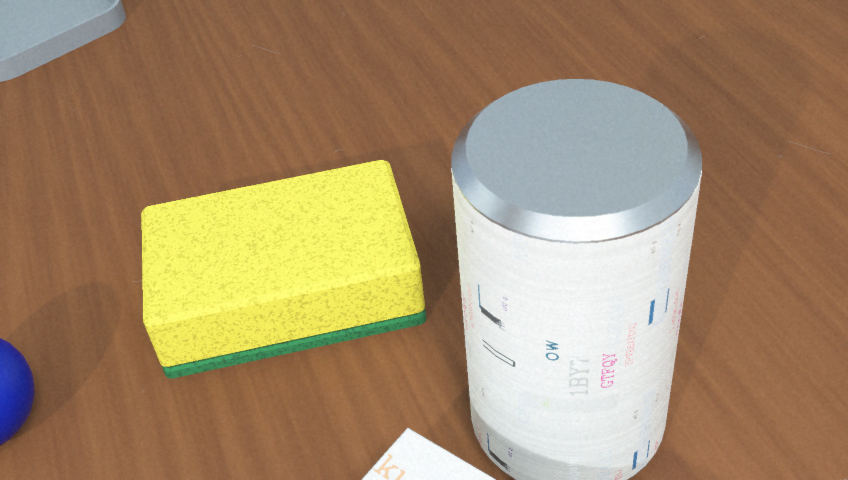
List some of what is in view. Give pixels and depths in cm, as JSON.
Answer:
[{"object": "can", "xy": [573, 274], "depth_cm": 25.5}]

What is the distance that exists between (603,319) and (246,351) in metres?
0.160

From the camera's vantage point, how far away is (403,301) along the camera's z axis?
1.234 feet

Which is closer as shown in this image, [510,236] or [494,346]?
[510,236]

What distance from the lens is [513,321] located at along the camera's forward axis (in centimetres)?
27.6

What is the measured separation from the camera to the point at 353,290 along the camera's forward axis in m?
0.366

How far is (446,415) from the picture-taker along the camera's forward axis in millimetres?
357

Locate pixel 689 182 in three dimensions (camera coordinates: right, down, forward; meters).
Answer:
(0.067, -0.015, 0.256)

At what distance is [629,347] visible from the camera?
0.278 m

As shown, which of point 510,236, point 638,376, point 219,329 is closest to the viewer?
point 510,236

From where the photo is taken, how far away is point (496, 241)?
0.259 metres

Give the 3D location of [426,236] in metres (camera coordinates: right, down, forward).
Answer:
(0.001, -0.001, 0.423)

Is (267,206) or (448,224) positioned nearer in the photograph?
(267,206)

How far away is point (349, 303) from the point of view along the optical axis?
37.1 centimetres

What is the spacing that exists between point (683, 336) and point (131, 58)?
32.9 cm

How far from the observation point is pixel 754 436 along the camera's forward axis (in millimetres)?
340

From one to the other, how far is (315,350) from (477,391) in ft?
0.284

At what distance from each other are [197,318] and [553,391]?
13.7 cm
